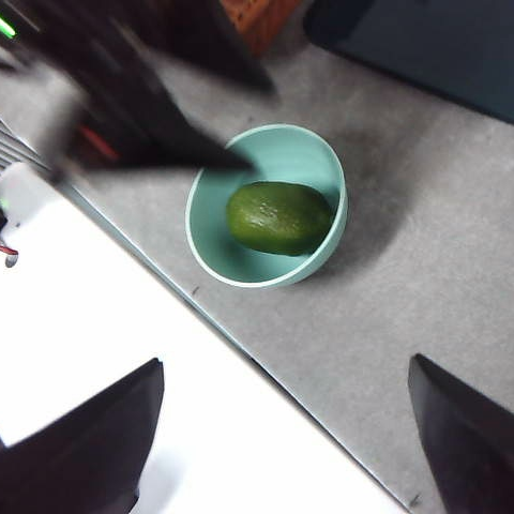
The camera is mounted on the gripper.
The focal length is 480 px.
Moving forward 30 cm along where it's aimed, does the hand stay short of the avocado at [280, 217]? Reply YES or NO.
NO.
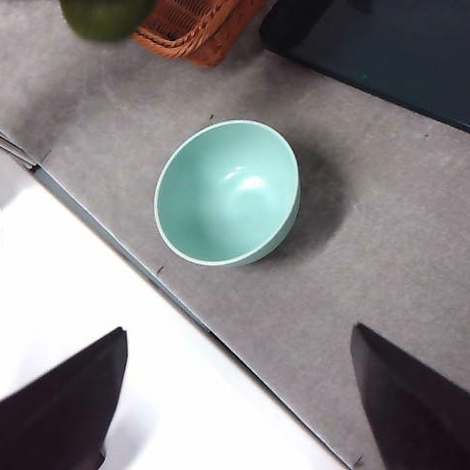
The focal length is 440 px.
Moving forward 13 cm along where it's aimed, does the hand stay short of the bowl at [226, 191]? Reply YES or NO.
YES.
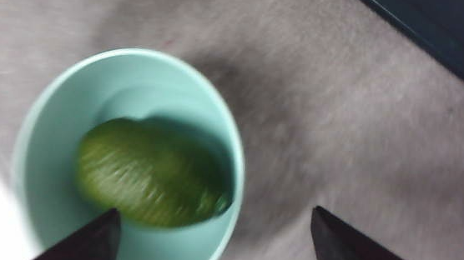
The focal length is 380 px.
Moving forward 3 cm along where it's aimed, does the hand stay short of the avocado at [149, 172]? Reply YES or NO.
YES.
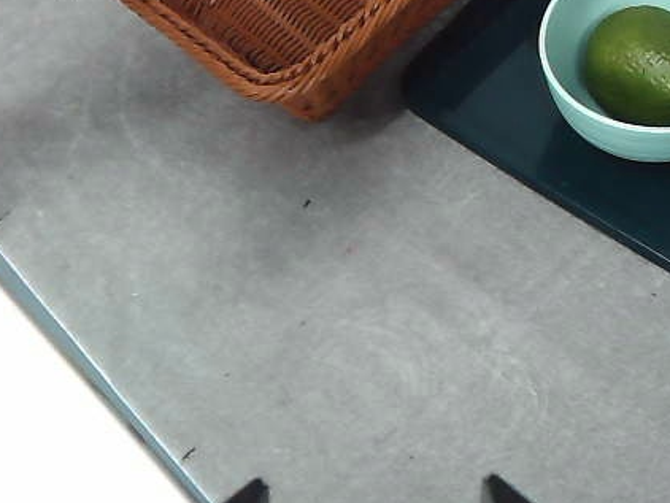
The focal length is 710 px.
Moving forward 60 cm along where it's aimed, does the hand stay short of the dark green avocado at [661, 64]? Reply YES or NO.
NO.
